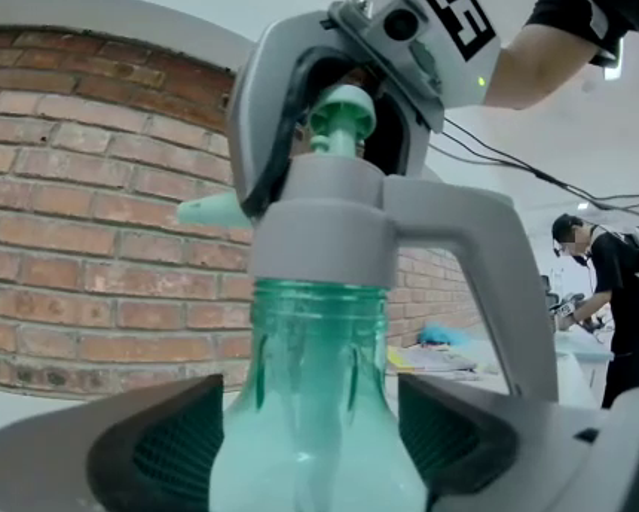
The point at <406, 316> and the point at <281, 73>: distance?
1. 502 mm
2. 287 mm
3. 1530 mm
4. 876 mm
4.
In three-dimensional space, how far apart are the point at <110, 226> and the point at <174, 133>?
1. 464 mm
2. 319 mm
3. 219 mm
3.
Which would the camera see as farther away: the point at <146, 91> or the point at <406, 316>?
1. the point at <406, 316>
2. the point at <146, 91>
1.
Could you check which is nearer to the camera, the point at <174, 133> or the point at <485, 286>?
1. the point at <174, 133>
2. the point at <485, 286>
2.
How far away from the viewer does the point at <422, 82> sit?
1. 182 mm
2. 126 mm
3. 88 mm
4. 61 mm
2.
